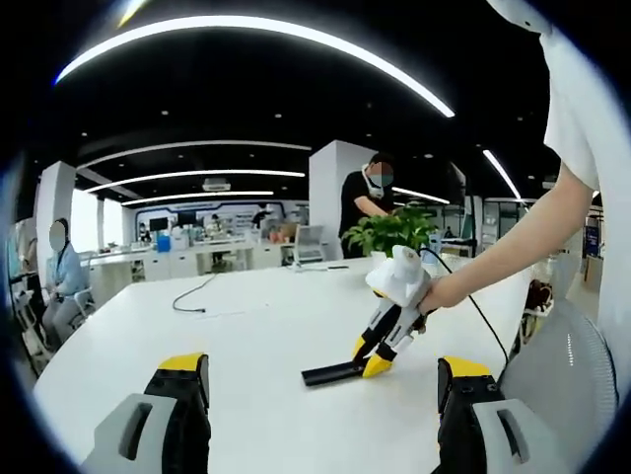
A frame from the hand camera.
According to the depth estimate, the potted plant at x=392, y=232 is 765mm from the camera.
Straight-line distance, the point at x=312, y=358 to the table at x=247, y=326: 208mm.
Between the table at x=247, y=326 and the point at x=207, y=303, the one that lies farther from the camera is the point at x=207, y=303.
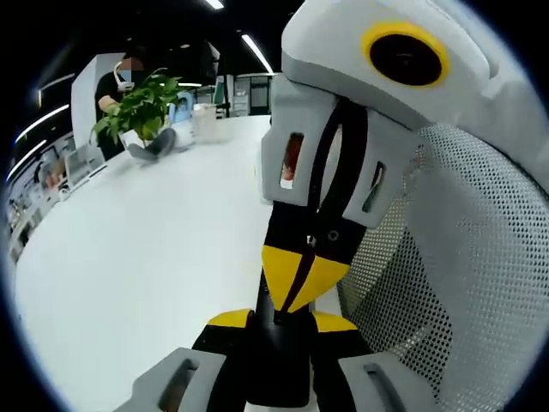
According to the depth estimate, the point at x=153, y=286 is 133mm from the camera.
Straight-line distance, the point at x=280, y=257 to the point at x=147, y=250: 180mm.
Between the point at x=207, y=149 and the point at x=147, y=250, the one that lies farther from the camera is the point at x=207, y=149.
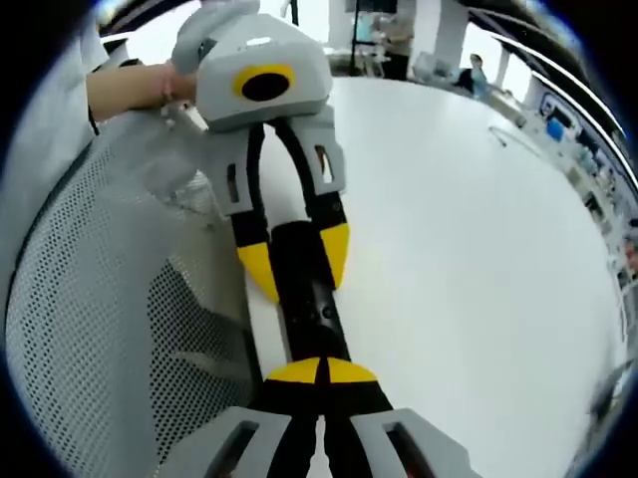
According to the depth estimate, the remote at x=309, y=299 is 139mm from the camera.
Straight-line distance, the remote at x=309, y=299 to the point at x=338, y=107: 402mm.
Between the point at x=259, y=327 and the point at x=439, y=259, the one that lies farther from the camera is the point at x=439, y=259.
